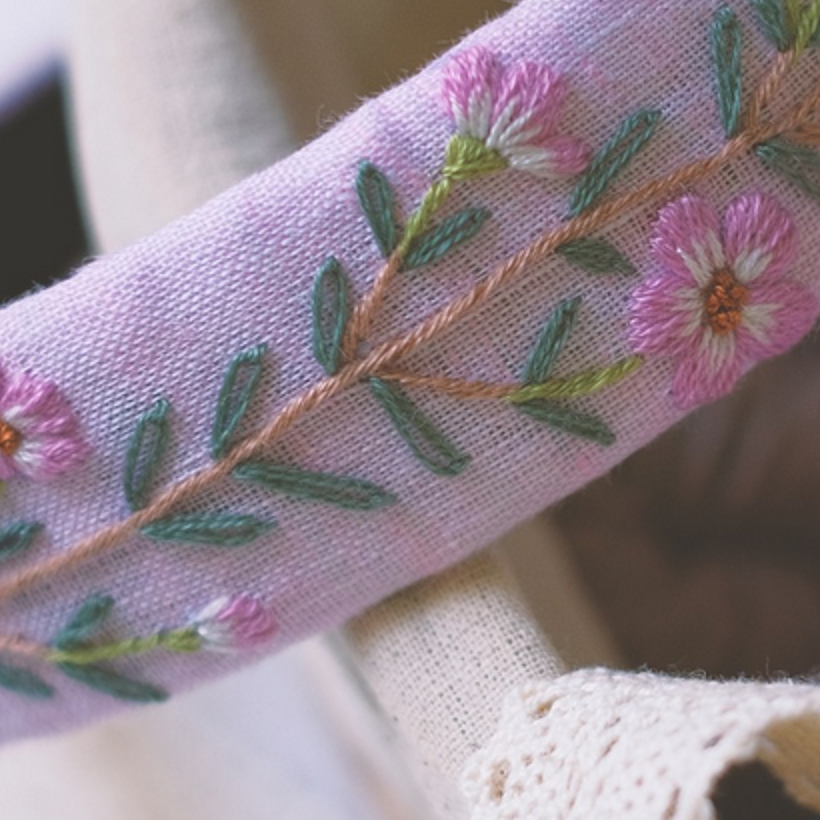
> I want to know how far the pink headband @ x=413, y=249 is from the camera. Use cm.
About 22.3 centimetres.
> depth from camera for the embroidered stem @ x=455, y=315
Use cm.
About 22.5 centimetres.
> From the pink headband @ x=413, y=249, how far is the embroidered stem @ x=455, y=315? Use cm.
About 0.6 centimetres.
